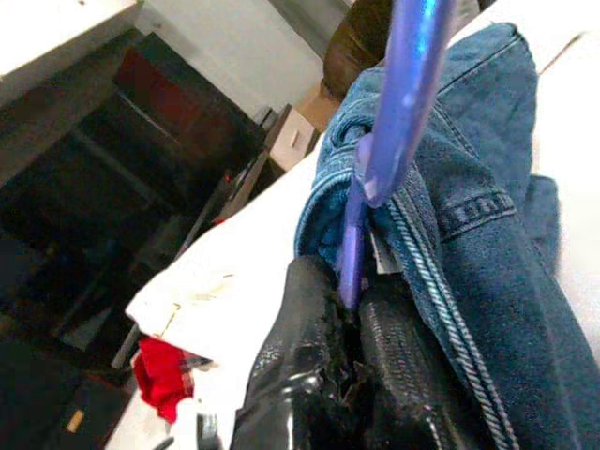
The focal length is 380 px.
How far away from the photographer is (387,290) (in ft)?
0.245

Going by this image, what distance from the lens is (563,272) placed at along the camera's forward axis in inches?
9.70

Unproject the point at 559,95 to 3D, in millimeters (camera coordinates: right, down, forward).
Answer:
(236, -117, 344)

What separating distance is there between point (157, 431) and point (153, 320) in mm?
204

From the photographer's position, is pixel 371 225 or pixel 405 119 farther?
pixel 371 225

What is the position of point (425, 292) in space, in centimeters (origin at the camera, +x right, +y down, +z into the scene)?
(2.3, 1.3, 7.1)

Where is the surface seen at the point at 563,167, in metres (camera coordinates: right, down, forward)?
(0.205, -0.043, 0.292)

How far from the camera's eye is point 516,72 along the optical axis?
22.0cm

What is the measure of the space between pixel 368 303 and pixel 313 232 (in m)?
0.031

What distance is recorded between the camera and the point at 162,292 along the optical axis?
21.85 inches

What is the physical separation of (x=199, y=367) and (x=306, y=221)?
0.471 m

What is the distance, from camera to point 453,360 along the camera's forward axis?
2.52 inches

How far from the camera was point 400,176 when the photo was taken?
63 millimetres

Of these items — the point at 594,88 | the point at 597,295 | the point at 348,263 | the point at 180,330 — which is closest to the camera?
the point at 348,263

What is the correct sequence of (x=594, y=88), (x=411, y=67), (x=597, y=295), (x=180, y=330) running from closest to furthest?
(x=411, y=67) < (x=597, y=295) < (x=594, y=88) < (x=180, y=330)

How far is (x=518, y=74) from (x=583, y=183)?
0.357 feet

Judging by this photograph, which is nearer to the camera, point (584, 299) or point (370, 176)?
point (370, 176)

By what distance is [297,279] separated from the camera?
0.254 feet

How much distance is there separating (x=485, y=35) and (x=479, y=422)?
9.57 inches

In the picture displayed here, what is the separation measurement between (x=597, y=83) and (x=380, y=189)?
367 mm

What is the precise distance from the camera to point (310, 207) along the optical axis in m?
0.094

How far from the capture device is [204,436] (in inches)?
16.57

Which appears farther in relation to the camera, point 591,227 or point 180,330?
point 180,330
